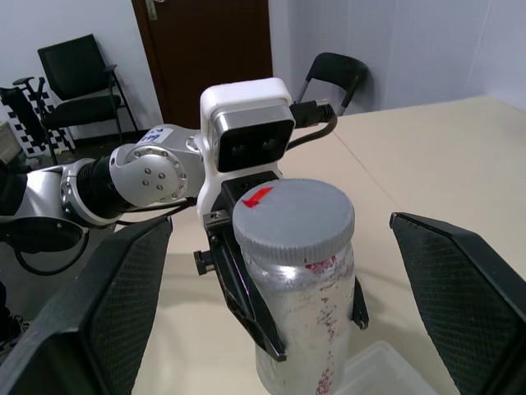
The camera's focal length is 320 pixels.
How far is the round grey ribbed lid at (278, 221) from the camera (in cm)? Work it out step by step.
Real size ≈ 4.6 cm
Edges: (233, 221), (353, 221)
Size in pixels = 353 − 233 = 120 px
Depth = focal length × real size ÷ size in pixels = 320 × 4.6 ÷ 120 = 12.3 cm
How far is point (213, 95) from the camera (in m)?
0.164
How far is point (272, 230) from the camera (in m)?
0.120
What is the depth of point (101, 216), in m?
0.295
